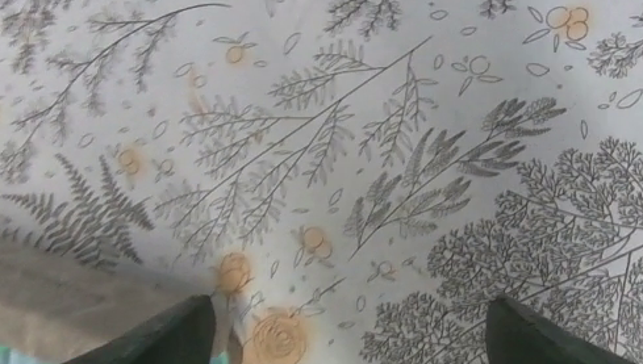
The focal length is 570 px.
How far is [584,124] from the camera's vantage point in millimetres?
234

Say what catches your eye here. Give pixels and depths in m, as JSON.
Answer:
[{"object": "case", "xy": [11, 291], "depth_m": 0.224}]

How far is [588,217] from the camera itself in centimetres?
23.0

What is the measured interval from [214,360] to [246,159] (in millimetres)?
96

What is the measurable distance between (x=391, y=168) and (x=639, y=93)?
0.349ft

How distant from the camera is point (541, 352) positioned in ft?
0.330

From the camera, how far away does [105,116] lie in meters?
0.307

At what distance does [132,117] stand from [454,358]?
200mm

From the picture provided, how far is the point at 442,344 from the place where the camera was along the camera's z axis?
24.4cm

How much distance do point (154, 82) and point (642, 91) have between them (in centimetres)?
22.6

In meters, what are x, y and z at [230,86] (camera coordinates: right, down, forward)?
(-0.044, -0.046, 0.285)

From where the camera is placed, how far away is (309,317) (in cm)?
26.4

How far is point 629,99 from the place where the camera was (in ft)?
0.751

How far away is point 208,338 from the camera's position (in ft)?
0.482

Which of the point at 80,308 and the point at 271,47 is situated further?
the point at 271,47

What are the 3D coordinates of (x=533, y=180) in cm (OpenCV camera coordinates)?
(9.0, 0.0, 23.8)

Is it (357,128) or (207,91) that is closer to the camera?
(357,128)

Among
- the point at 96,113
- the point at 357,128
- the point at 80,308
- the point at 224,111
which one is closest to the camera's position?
the point at 80,308
